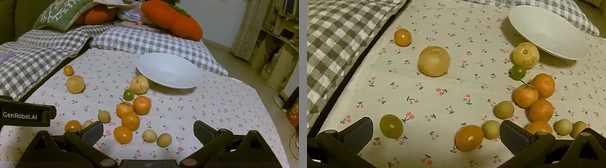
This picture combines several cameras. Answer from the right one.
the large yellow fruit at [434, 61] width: 2.0 inches
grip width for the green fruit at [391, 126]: 1.3 inches
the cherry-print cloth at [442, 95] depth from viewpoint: 11.7 inches
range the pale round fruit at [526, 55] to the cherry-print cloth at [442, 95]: 6.6 inches
